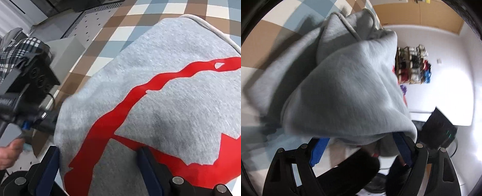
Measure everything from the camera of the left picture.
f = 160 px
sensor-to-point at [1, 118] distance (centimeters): 13.5
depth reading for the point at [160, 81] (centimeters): 15.1
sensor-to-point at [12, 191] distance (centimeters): 5.3
